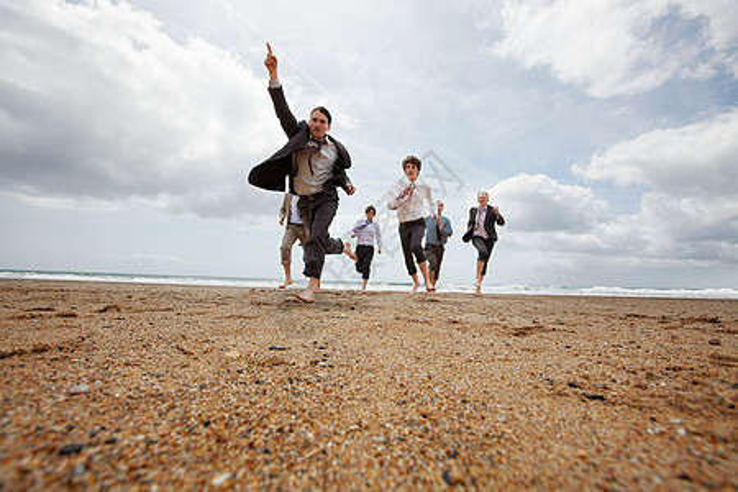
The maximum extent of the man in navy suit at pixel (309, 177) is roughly 2.16 m.
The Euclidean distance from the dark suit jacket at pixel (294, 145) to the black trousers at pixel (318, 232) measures 0.76 m.
